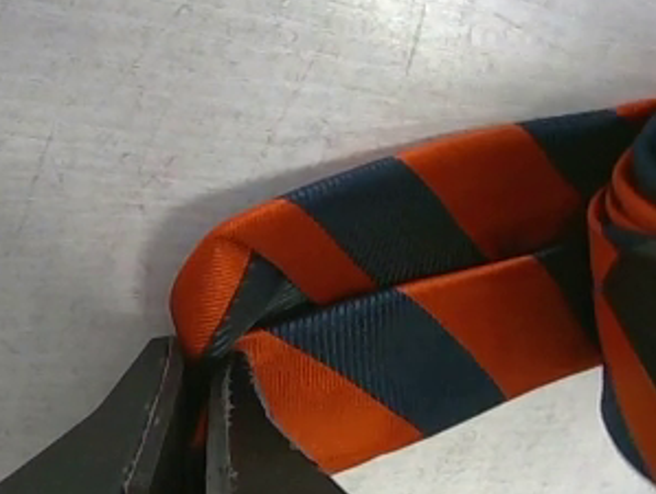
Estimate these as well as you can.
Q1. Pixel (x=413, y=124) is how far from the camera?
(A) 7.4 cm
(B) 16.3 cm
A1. (B) 16.3 cm

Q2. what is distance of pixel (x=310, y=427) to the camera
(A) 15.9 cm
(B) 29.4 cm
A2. (A) 15.9 cm

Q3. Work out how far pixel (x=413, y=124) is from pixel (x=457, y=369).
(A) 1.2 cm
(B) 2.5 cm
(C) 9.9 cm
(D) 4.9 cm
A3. (D) 4.9 cm

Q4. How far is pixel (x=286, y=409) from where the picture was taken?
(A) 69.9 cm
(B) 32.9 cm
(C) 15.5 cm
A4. (C) 15.5 cm

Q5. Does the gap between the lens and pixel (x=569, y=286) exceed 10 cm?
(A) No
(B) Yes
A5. (B) Yes

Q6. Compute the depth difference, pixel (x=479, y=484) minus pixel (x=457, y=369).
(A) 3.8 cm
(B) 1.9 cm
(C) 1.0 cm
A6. (A) 3.8 cm

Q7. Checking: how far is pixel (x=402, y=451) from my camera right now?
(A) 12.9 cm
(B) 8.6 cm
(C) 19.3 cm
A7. (C) 19.3 cm

